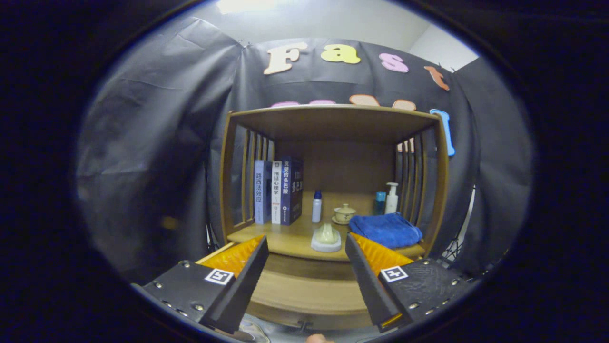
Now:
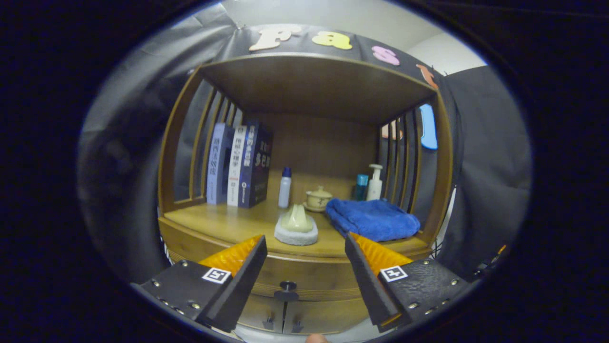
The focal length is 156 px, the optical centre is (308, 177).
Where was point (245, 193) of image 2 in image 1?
[286, 214]
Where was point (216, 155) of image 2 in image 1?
[260, 186]
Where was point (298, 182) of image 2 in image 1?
[327, 200]
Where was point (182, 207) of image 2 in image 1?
[239, 229]
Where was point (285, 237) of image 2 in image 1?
[318, 247]
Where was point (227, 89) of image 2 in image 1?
[258, 129]
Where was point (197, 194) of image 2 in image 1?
[248, 217]
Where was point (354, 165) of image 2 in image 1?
[375, 181]
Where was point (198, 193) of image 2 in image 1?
[248, 216]
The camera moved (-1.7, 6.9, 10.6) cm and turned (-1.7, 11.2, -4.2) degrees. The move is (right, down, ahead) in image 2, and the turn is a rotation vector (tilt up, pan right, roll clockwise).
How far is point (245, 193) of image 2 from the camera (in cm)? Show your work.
Match in image 1: (286, 214)
Lens distortion: too large to triangulate
Depth ≈ 37.9 cm
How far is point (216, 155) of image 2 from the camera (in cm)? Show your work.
Match in image 1: (260, 186)
Lens distortion: too large to triangulate
Depth ≈ 35.0 cm
